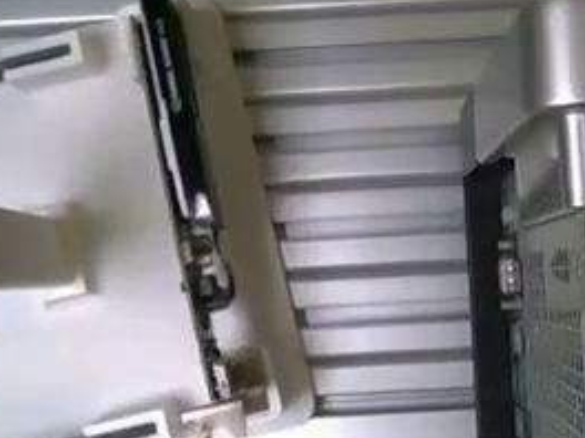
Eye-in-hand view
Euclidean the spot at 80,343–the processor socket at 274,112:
no processor socket visible
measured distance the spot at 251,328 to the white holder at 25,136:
134 millimetres
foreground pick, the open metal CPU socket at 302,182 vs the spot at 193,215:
open metal CPU socket not found
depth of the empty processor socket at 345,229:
empty processor socket not visible
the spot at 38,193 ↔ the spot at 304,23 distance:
143 millimetres
